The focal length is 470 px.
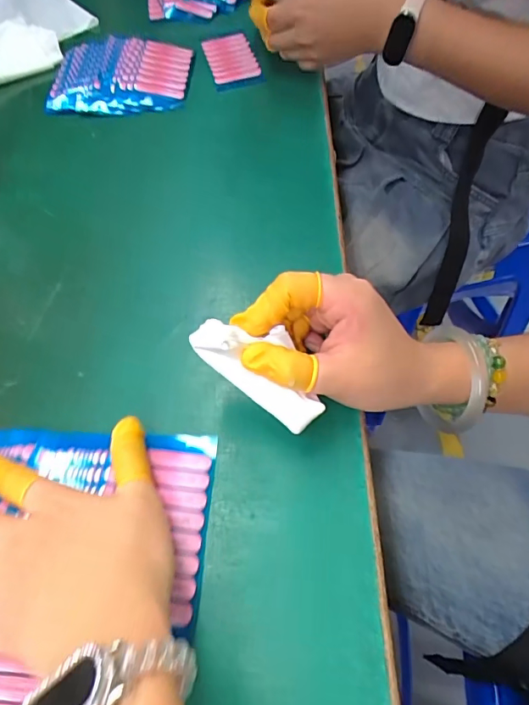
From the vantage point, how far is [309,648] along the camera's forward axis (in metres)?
0.239

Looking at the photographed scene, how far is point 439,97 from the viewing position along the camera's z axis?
545 millimetres

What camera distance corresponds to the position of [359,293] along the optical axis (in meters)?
0.254

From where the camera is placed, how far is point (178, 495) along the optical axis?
0.278m

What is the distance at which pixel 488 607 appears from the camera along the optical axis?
404 mm

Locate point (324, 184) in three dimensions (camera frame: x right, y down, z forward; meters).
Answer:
(0.060, -0.170, 0.480)

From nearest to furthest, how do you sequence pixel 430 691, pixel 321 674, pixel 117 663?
pixel 117 663
pixel 321 674
pixel 430 691

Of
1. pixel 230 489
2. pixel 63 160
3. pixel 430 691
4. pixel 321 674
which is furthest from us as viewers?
pixel 430 691

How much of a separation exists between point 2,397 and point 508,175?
23.04 inches

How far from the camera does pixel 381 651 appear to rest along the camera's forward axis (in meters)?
0.235

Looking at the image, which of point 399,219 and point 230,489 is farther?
point 399,219

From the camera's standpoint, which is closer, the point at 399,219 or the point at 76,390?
the point at 76,390

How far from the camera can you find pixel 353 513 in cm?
27.2

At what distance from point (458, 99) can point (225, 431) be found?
47.5cm

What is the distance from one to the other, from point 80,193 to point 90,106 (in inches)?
5.09

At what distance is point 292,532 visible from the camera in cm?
26.9

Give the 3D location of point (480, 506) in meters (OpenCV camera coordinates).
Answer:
(0.190, 0.136, 0.418)

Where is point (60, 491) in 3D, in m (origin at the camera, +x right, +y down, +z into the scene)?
(-0.110, 0.075, 0.255)

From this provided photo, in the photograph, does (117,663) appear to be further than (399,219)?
No

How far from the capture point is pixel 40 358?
13.40 inches

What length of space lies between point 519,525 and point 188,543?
30.3 cm

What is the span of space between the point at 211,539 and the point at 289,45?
0.468m

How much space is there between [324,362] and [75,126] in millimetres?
410
